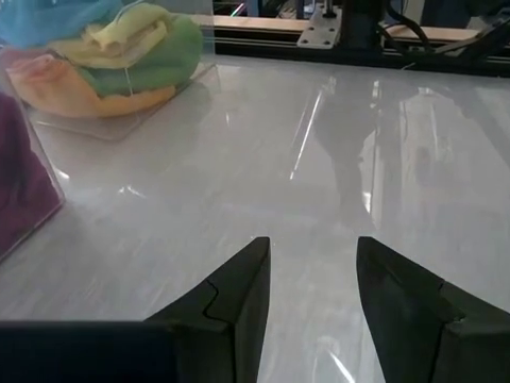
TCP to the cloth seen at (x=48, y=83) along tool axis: 23.5 cm
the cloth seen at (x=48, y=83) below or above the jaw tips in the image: above
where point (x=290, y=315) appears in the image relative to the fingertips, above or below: below
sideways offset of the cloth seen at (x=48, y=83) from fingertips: left: 23.2 cm
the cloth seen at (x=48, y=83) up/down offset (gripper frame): up: 4.5 cm
